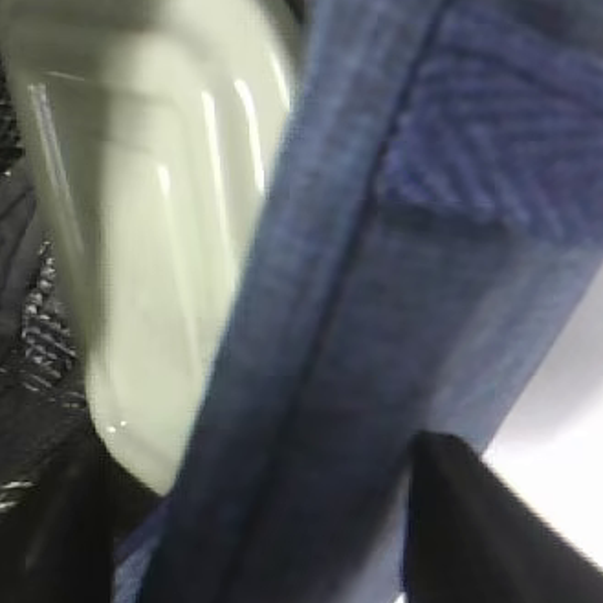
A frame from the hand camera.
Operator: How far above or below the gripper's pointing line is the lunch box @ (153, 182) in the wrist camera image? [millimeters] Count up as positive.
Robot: 26
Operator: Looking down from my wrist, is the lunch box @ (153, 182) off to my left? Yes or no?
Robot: yes
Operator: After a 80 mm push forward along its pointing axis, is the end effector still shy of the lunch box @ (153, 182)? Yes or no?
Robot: no
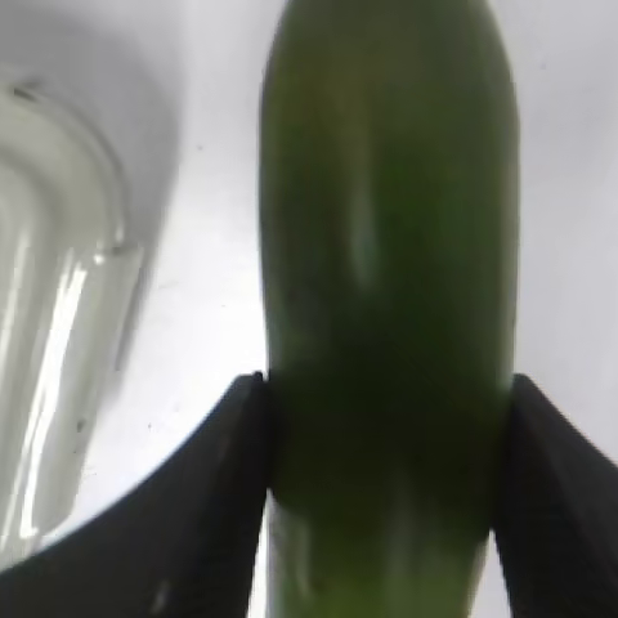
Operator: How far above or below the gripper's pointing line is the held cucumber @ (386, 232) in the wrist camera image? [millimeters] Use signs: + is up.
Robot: 45
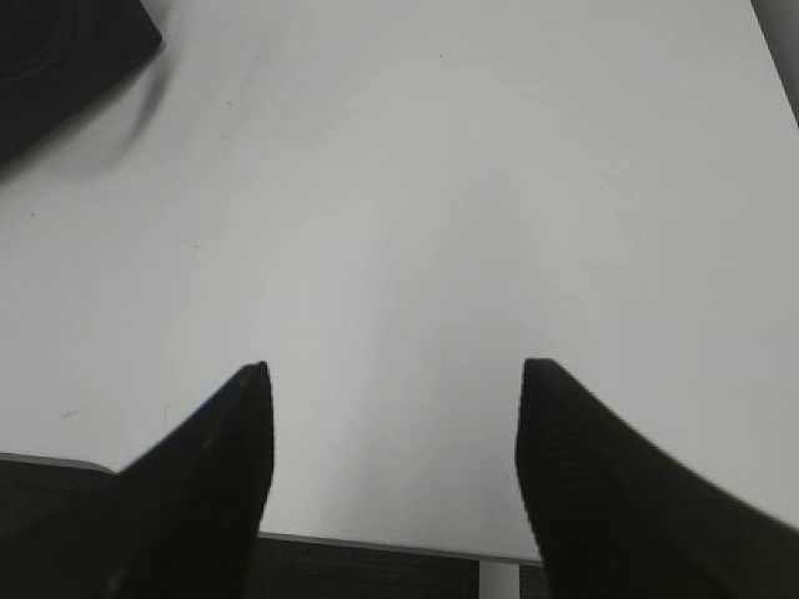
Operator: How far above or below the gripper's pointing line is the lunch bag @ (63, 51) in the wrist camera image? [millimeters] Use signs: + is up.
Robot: 43
